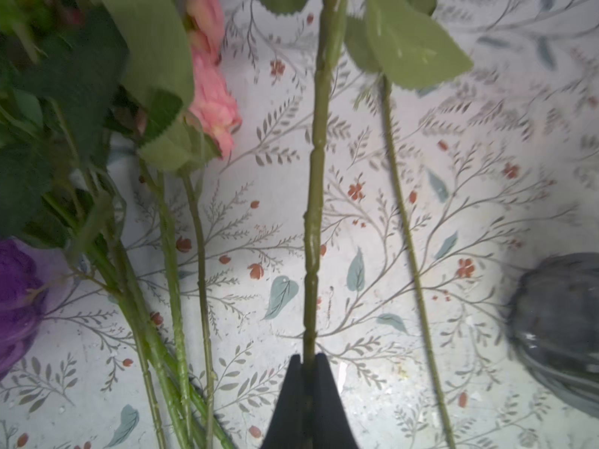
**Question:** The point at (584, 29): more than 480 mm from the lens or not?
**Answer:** no

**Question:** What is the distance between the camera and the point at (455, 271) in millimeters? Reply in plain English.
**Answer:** That's 199 mm.

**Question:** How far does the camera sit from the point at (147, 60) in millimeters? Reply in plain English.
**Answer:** The point at (147, 60) sits about 119 mm away.

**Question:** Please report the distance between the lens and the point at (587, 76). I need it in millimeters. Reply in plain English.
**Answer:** Depth: 224 mm.

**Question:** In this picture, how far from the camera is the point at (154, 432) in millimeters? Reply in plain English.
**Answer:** Maybe 175 mm.

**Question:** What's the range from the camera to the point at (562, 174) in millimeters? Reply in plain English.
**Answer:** I'd say 213 mm.

